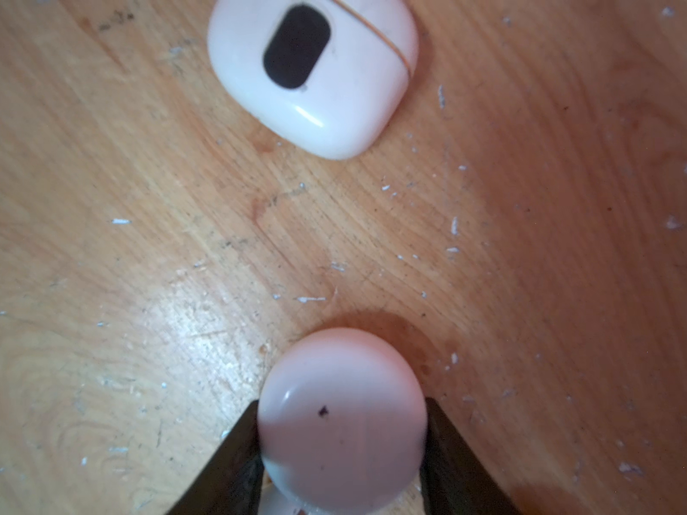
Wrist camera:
**Question:** whether the shut white charging case at x=314, y=76 is farther from the viewer than the point at x=554, y=67
Options: Yes | No
**Answer:** No

**Question:** Along the viewing direction, how far away is the point at x=612, y=180?
Options: 9.6 centimetres | 20.9 centimetres | 45.3 centimetres | 98.3 centimetres
**Answer:** 9.6 centimetres

**Question:** distance camera the point at x=588, y=401
Options: 4.8 centimetres | 10.2 centimetres
**Answer:** 10.2 centimetres

**Question:** How far into the scene is the point at x=196, y=259, counting from the camera?
Options: 9.6 centimetres | 6.4 centimetres
**Answer:** 9.6 centimetres

**Question:** Tell me how far into the scene the point at x=355, y=212 sits, measured from the camera.
Options: 28.2 centimetres | 9.6 centimetres | 16.4 centimetres | 5.6 centimetres
**Answer:** 9.6 centimetres

